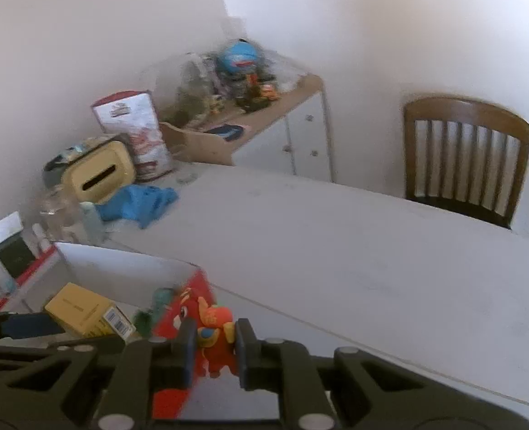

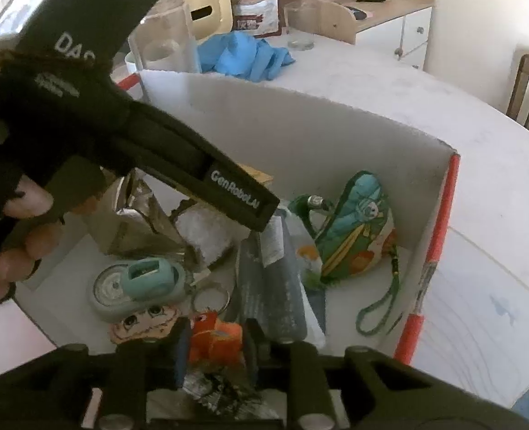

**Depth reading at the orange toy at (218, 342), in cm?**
17.6

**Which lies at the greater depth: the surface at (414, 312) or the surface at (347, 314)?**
surface at (347, 314)

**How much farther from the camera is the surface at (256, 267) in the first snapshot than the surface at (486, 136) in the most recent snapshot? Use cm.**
11.5

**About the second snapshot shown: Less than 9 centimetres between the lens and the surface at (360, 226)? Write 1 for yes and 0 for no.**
0

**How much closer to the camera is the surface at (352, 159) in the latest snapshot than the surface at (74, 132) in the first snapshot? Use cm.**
55.0

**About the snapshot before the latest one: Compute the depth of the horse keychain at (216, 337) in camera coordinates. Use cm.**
12.4

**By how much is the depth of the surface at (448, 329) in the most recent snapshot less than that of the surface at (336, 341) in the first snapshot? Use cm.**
14.6

